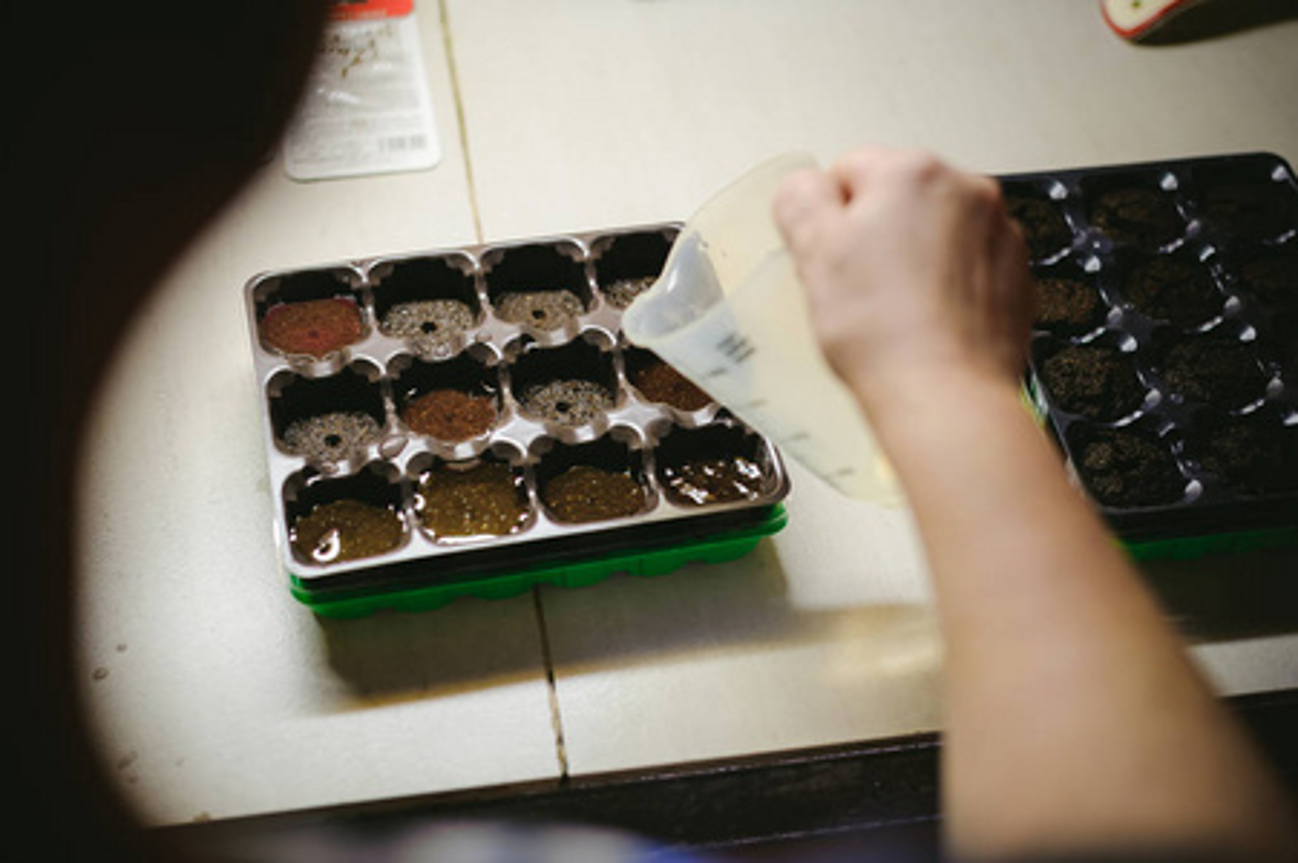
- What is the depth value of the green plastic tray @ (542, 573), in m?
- 0.663 metres
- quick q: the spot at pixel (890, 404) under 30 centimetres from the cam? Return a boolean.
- false
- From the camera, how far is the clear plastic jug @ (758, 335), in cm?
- 56.3 centimetres
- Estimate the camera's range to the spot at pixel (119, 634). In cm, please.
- 65.1 centimetres
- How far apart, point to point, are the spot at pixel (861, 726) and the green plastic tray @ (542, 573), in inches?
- 5.8 inches
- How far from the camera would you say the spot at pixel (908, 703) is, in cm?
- 66.0 centimetres
